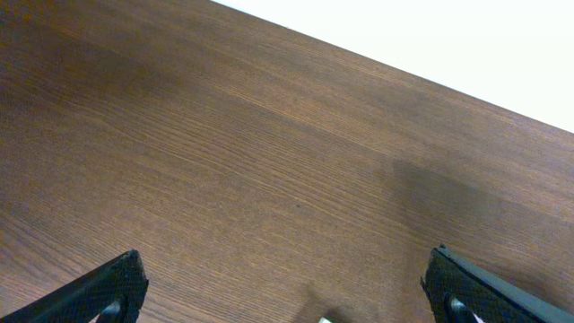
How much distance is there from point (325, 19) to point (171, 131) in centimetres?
26.7

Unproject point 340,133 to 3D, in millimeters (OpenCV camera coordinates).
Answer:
(70, -39, 391)

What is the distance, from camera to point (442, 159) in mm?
393

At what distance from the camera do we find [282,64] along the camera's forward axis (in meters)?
0.425

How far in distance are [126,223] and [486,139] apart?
1.586 feet

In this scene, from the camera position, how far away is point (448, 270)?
8.2 cm

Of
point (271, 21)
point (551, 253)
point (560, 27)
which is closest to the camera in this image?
point (560, 27)

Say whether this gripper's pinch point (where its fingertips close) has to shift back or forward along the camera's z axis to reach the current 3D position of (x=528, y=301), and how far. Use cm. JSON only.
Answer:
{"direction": "back", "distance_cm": 3.4}

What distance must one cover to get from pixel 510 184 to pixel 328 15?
1.122 ft

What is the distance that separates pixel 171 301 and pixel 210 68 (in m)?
0.297

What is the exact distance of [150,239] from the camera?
0.316 metres

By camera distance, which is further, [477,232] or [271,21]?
[271,21]

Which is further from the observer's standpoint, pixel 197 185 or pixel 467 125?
pixel 467 125

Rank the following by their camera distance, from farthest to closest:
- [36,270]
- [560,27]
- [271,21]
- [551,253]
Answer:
1. [271,21]
2. [551,253]
3. [560,27]
4. [36,270]

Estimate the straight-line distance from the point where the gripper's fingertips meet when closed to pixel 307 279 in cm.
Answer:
24.3

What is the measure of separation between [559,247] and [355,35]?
0.385 m

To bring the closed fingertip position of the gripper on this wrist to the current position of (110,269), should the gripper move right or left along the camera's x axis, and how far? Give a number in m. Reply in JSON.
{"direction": "left", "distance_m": 0.047}

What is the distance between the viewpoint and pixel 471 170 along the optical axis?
0.392m

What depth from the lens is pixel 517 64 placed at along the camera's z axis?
14.73 inches

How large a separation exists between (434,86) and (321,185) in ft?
0.802

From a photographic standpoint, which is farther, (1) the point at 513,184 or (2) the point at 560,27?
(1) the point at 513,184

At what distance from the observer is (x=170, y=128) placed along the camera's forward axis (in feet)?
1.207

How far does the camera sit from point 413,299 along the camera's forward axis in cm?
32.2

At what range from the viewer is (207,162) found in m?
0.356

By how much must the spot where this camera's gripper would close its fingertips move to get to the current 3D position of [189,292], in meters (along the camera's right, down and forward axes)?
(-0.101, 0.102, 0.205)

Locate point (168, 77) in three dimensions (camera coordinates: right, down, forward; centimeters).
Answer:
(-16.4, -11.5, 39.6)

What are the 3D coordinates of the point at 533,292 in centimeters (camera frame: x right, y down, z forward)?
(28.8, 15.3, 33.9)
